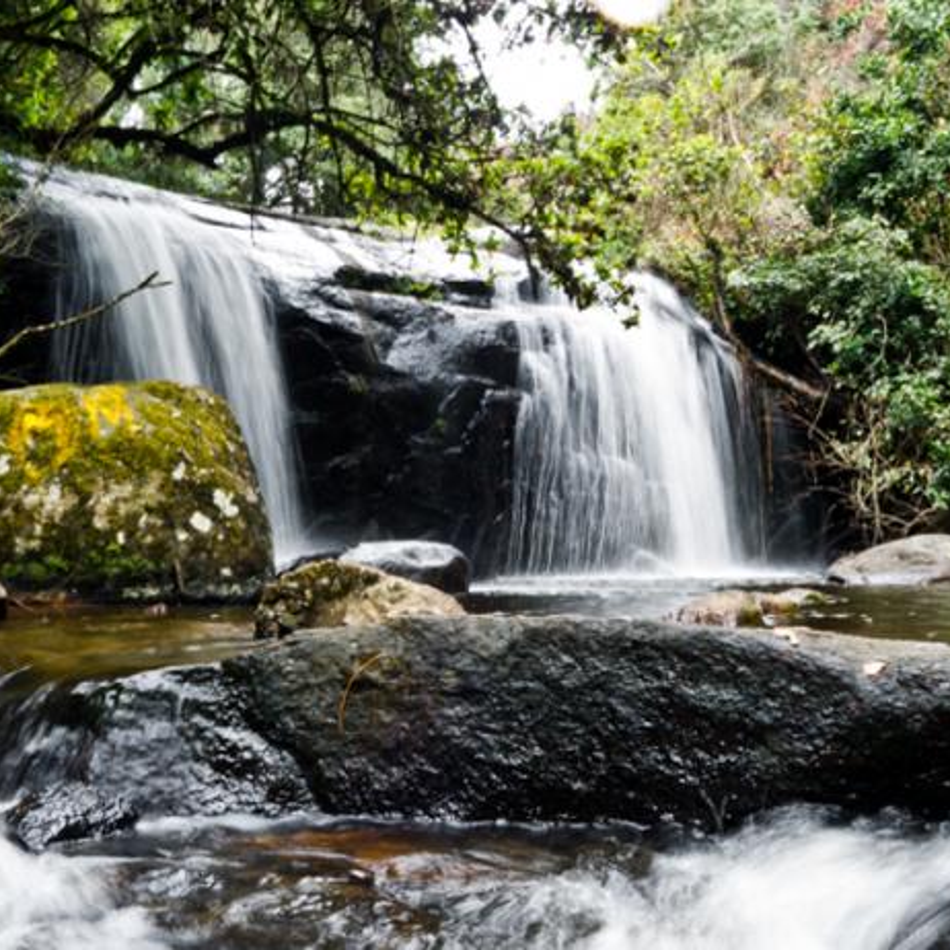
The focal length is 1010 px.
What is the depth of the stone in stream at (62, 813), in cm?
298.0
